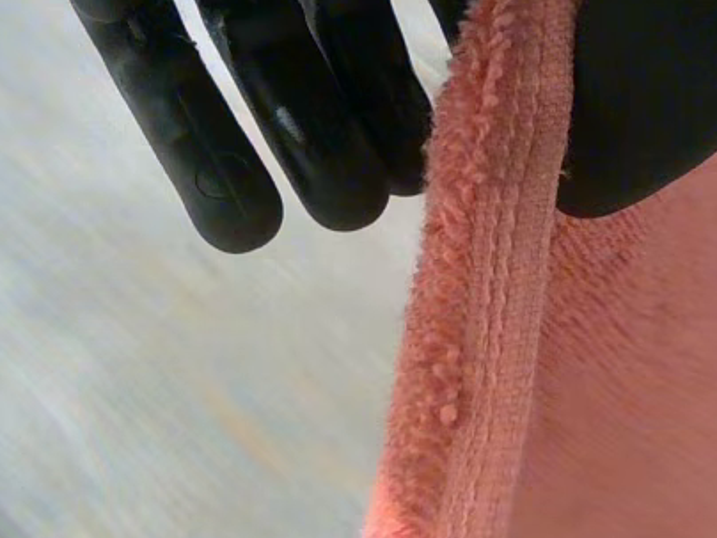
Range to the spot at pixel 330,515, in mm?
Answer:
567 mm
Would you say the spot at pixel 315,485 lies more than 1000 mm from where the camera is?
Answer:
no
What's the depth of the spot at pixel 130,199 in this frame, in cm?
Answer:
71.1 cm
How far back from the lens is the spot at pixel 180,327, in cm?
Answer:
65.4 cm
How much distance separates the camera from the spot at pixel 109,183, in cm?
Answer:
72.3 cm
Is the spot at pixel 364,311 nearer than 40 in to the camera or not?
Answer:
yes
